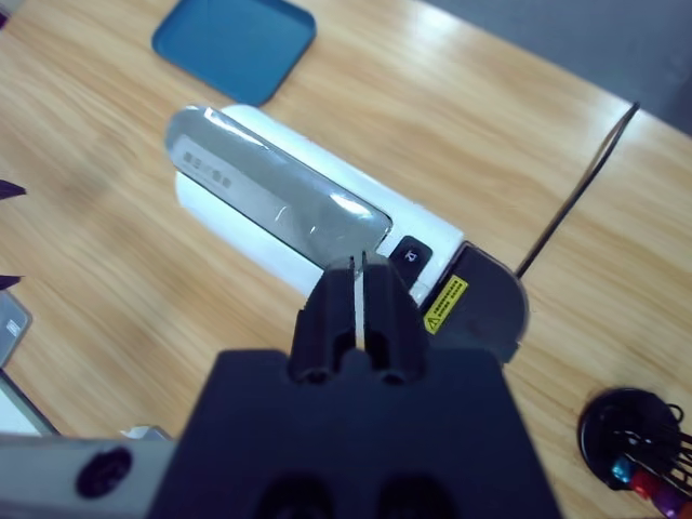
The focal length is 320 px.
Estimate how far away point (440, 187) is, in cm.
41.7
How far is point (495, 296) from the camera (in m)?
0.231
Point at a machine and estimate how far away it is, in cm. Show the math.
Position in the image: (282, 214)
Opposite edges: (166, 134), (517, 342)
Size in pixels = sqrt((517 - 166)^2 + (342 - 134)^2) = 408 px
Physical size: about 28.1 cm
Depth = focal length * physical size / size in pixels = 320 * 28.1 / 408 = 22.0 cm
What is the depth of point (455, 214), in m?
0.410
